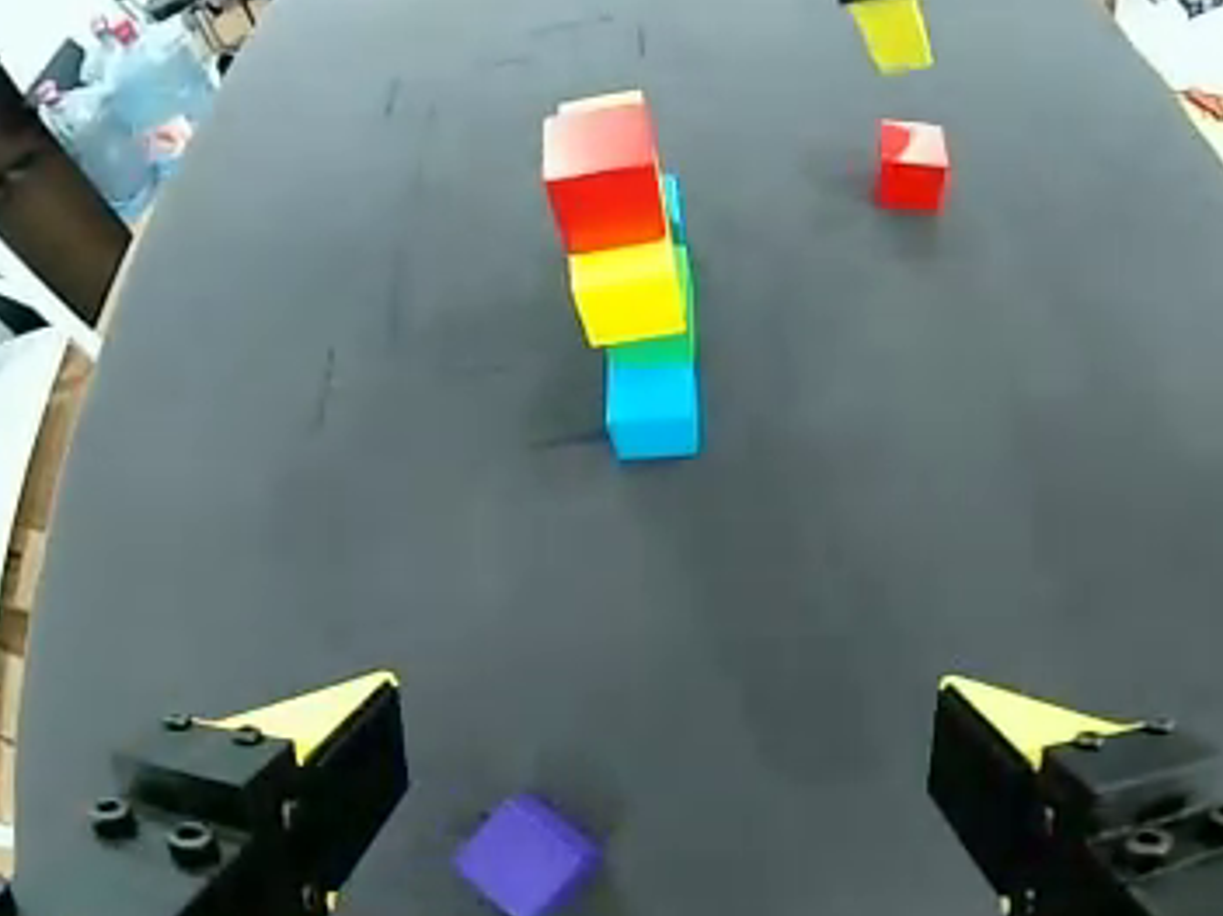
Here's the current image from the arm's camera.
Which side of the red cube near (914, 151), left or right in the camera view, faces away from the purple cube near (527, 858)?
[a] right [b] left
a
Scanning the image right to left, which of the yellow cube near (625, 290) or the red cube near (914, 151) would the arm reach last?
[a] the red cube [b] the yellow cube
b
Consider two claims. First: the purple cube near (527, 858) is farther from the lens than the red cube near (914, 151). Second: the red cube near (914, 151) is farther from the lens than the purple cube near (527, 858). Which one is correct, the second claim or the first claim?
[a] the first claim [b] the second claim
b
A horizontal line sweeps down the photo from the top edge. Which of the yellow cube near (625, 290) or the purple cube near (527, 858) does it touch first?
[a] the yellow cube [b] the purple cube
a
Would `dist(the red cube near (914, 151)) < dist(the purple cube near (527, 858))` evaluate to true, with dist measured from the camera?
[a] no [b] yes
a
